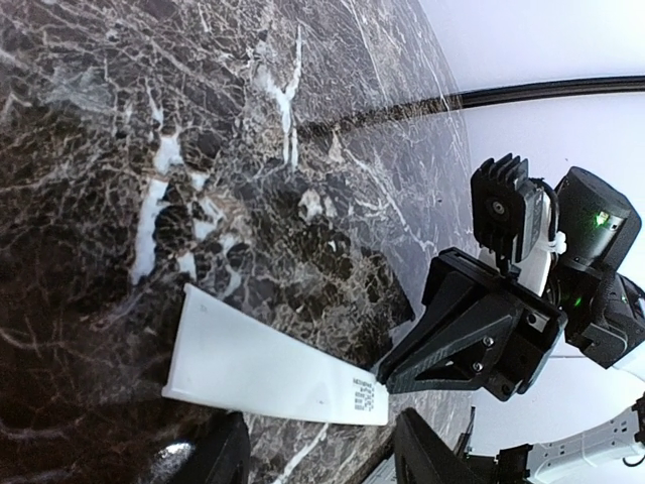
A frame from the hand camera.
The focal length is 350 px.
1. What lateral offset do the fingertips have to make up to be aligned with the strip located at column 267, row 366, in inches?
0.7 inches left
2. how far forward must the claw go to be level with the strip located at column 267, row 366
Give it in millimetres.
18 millimetres
